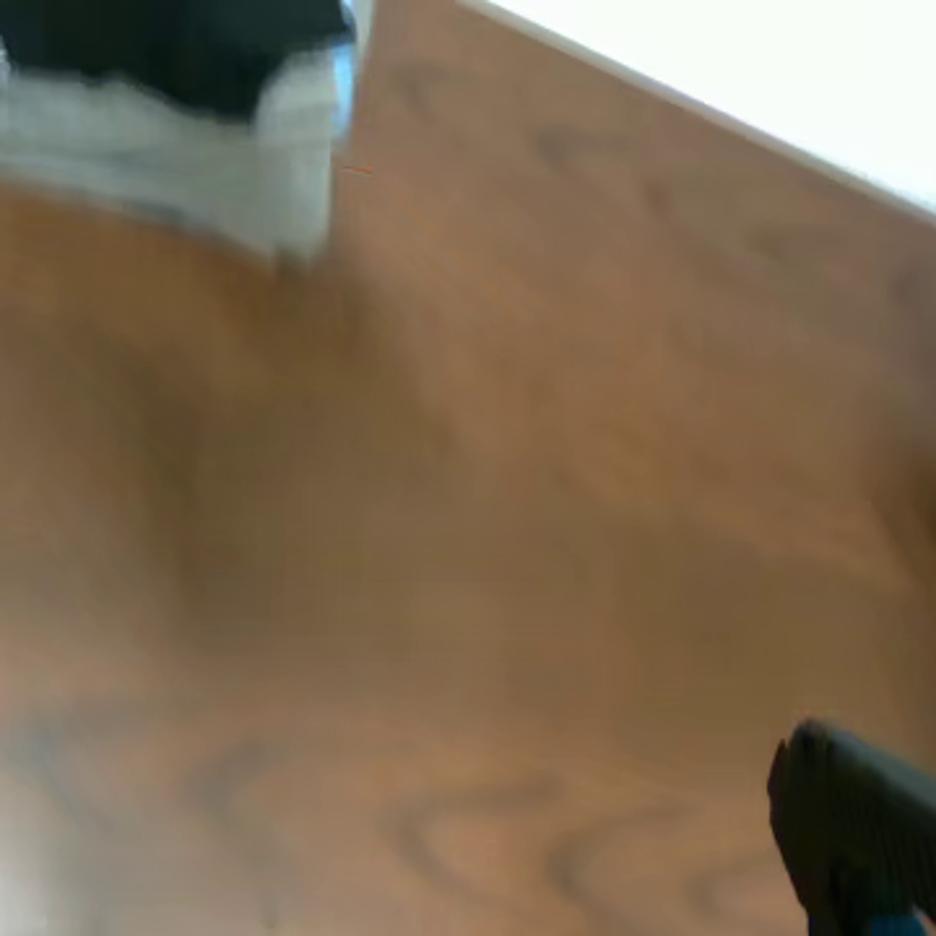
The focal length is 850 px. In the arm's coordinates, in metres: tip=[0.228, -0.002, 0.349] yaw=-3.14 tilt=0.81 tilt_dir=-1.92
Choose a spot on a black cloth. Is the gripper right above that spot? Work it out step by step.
Black cloth: at (201, 50)
Where the gripper would land: (127, 728)
Gap right in the picture ≈ -0.001 m
Gap up in the picture ≈ 0.320 m
Picture right, in the arm's axes = (cos(yaw), sin(yaw)) = (cos(-3.14), sin(-3.14)) = (-1.000, -0.002)
Picture up, in the arm's axes = (-sin(yaw), cos(yaw)) = (0.002, -1.000)
Move = gap right · picture right + gap up · picture up = -0.001 · (-1.000, -0.002) + 0.320 · (0.002, -1.000) = (0.002, -0.320) m
New position = tip + move = (0.228, -0.002) + (0.002, -0.320) = (0.230, -0.322) m
Distance to move = √(0.002² + (-0.320)²) = 0.320 m
Lined up (within 0.02 m)? 0.320 ≥ 0.02, so no
